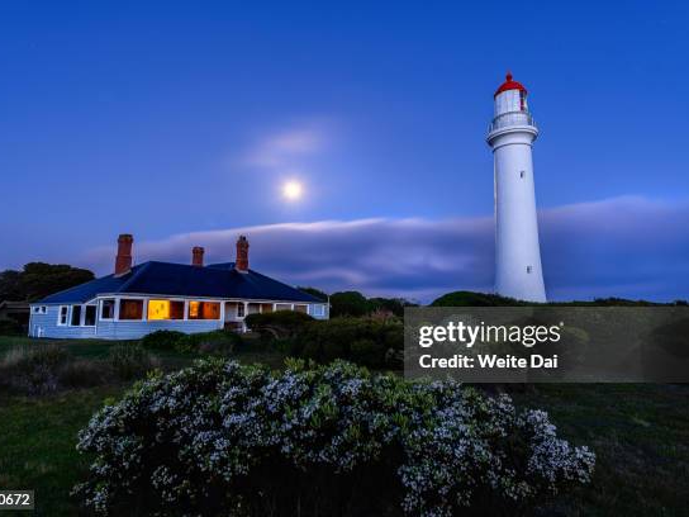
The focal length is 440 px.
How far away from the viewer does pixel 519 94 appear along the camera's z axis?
74.6ft

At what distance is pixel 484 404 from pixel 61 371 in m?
9.46

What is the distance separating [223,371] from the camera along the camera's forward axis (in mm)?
4176

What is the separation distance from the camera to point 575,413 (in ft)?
24.6

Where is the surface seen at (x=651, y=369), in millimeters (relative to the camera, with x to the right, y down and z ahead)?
(8816, 3189, 12729)

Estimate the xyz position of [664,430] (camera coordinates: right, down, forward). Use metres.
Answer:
(4.85, 2.61, 6.73)

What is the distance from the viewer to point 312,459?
9.99 feet

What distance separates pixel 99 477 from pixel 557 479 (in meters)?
3.68

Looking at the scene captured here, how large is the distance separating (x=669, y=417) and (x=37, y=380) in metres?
12.1

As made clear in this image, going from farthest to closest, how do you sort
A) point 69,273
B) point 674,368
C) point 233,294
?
point 69,273, point 233,294, point 674,368

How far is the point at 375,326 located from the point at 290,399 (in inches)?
311

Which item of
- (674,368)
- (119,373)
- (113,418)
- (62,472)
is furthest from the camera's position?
(674,368)

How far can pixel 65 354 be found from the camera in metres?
10.3

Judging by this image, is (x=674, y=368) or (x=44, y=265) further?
(x=44, y=265)

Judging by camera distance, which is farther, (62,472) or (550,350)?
(550,350)

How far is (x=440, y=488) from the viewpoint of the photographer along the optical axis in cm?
286

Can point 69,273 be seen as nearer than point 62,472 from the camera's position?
No

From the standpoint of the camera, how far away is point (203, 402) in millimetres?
3659

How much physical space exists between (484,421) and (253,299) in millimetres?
25662

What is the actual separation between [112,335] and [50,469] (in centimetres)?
2067

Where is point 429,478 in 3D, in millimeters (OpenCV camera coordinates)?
(554, 1431, 2848)

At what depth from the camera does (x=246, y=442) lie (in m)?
3.08

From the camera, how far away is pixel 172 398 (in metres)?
3.73
